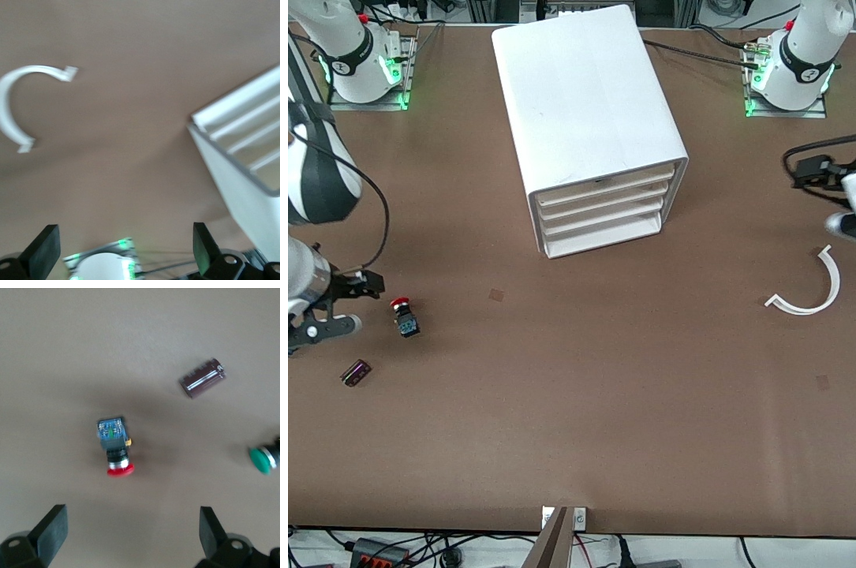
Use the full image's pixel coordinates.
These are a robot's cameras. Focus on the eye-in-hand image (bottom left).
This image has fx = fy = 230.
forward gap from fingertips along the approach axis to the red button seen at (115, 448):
13.8 cm
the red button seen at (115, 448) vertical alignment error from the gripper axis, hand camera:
1.8 cm up
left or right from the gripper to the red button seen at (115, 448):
left
